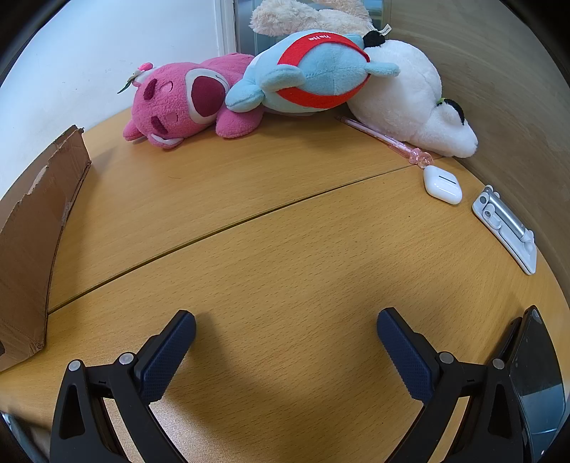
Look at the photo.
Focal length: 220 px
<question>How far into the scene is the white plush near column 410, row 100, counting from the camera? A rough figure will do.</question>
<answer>0.16 metres.</answer>
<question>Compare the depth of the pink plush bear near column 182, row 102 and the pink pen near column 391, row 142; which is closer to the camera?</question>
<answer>The pink plush bear.</answer>
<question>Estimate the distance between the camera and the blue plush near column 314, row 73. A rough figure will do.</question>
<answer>0.13 metres.</answer>
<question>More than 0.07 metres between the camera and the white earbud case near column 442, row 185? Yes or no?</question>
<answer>Yes.</answer>
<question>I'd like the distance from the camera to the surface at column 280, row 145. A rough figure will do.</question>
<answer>0.22 metres.</answer>
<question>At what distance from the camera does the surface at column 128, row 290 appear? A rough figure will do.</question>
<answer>0.12 metres.</answer>
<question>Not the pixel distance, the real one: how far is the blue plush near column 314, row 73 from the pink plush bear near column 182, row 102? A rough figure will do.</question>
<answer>0.15 metres.</answer>
